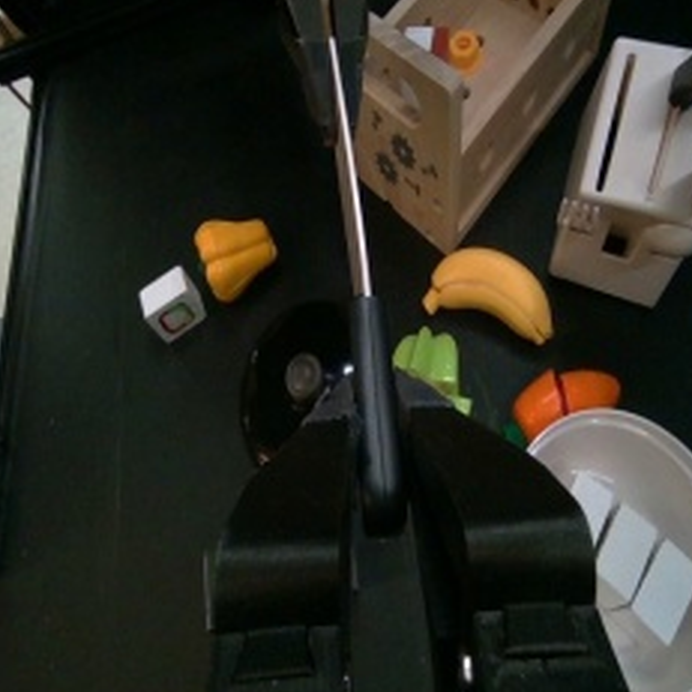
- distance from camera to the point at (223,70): 56.1 centimetres
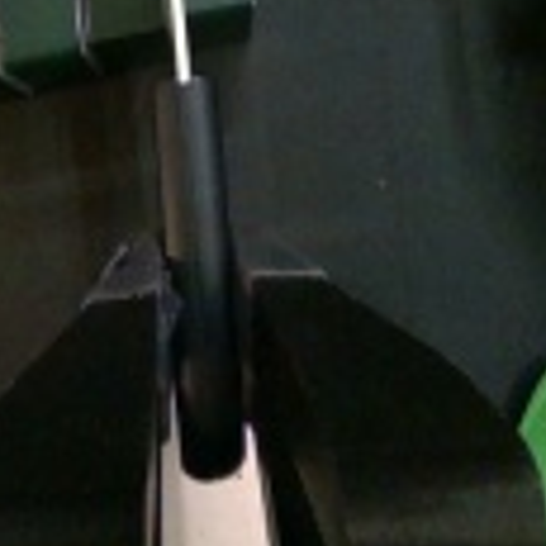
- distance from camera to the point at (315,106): 23.5 centimetres
